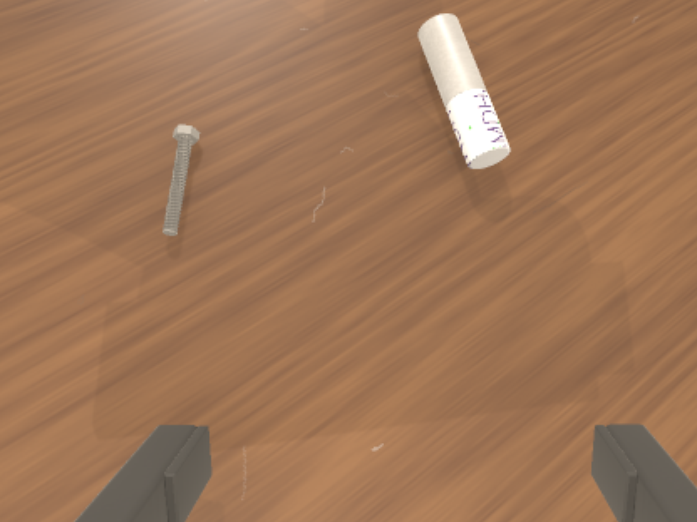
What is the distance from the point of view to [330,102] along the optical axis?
189 millimetres

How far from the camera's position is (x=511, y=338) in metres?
0.170

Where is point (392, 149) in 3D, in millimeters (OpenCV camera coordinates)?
(15, -36, 186)

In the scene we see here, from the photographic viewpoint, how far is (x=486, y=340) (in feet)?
0.555

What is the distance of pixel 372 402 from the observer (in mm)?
161

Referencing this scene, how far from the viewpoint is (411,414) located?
16.1 centimetres

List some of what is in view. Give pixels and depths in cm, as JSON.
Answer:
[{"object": "battery", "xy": [463, 92], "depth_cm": 17.9}, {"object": "bolt", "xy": [180, 174], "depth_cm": 17.1}]

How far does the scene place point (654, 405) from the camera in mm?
168

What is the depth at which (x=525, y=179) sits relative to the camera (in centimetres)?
18.7

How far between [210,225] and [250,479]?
0.071 metres

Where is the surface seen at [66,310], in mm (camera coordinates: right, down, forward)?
(-73, 13, 161)

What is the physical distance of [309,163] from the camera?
18.1cm
